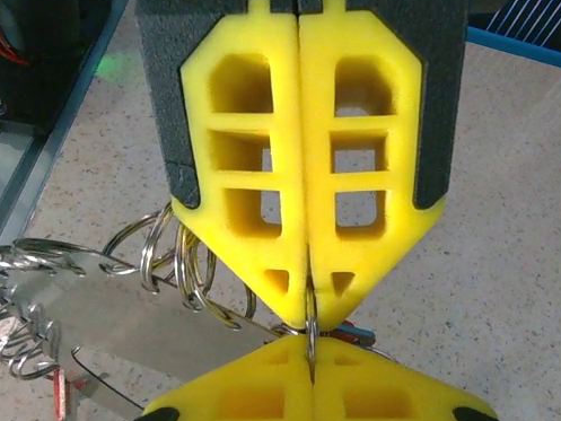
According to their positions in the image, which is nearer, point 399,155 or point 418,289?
point 399,155

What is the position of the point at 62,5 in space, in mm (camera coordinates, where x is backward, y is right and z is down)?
(-328, -160, -151)

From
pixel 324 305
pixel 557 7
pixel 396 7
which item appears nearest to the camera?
pixel 396 7

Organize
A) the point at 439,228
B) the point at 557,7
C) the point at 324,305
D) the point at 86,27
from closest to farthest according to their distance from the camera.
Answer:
the point at 324,305 → the point at 439,228 → the point at 86,27 → the point at 557,7

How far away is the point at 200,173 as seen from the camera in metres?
0.08

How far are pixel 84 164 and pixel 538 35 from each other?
74.0 cm

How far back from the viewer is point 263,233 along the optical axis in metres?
0.09

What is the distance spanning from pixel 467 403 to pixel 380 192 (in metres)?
0.04

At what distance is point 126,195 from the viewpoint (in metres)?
0.31

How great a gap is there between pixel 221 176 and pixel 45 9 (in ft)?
1.05

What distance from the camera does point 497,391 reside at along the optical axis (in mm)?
283

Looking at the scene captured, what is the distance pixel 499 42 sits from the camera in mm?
679

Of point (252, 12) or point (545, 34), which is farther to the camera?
point (545, 34)

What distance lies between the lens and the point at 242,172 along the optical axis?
0.267 ft

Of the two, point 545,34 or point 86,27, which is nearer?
point 86,27

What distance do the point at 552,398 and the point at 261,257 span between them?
0.30 meters

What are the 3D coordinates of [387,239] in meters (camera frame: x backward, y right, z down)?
(-0.082, 0.020, 0.005)

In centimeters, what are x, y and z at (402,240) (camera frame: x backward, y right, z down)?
(-8.2, 2.3, 0.6)

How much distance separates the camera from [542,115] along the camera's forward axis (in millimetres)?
542

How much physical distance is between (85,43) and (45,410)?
0.973ft

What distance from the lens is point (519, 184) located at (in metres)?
0.43

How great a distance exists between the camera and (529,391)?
0.29 m

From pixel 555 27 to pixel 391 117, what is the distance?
0.81 m
